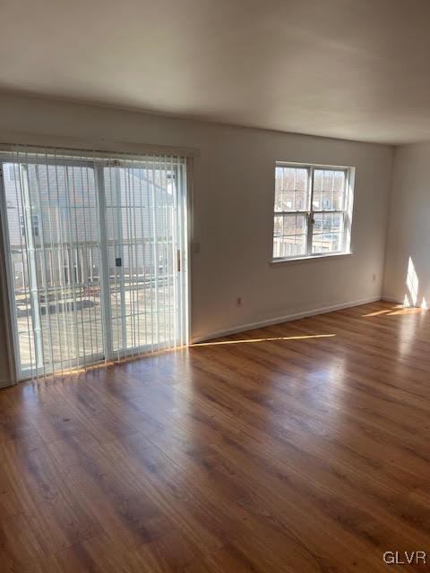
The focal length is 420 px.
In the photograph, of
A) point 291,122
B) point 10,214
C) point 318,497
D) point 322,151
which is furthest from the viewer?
point 322,151

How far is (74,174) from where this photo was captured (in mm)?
3604

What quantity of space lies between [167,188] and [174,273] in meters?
0.86

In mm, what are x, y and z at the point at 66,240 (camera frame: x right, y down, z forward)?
(-1268, -395, 3629)

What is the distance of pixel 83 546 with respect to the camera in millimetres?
1951

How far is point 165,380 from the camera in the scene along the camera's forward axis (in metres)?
3.78

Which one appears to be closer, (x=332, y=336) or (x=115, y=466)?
(x=115, y=466)

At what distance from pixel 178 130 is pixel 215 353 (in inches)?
90.3

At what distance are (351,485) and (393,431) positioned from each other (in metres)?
0.75

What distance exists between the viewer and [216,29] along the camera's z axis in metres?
2.01

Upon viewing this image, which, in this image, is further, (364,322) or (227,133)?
(364,322)

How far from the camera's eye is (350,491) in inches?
92.2

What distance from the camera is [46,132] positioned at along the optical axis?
3.44 m

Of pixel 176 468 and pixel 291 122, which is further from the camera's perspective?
pixel 291 122

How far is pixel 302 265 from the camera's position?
18.6ft

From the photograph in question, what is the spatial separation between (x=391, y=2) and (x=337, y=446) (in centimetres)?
243

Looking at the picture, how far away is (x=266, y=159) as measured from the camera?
4996 mm

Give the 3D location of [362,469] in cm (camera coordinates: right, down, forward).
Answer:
(88, 109, 253)

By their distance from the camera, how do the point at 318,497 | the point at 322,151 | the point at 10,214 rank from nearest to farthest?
the point at 318,497
the point at 10,214
the point at 322,151

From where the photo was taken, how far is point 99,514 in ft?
7.06

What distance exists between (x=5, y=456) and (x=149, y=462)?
2.97 feet

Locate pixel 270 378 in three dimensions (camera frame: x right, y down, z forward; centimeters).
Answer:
(50, 83, 384)

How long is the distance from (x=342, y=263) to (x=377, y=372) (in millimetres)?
2541
